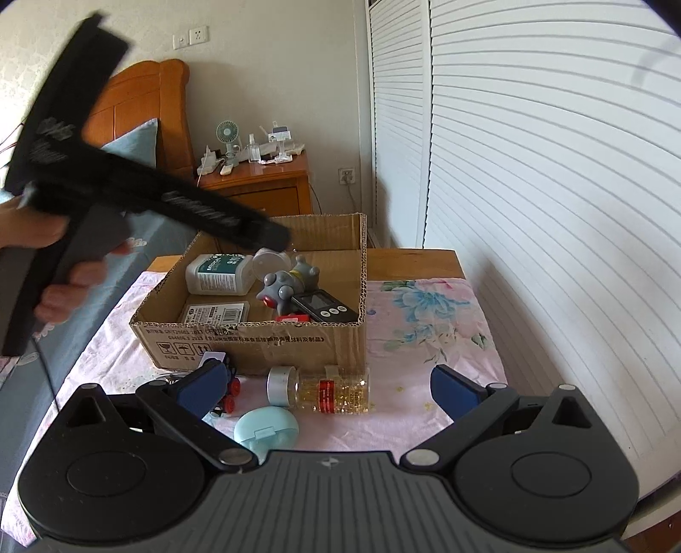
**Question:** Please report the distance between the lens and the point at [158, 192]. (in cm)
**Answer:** It's roughly 11.4 centimetres from the lens.

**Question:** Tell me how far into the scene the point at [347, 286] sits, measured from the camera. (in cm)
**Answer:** It's roughly 42.1 centimetres from the lens.

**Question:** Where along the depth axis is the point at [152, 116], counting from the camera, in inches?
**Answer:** Somewhere near 42.8 inches.

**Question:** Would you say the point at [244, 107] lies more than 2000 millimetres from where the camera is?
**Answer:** no

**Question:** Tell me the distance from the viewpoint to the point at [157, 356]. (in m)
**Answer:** I'd say 0.325 metres.

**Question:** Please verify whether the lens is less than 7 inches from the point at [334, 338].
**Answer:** no

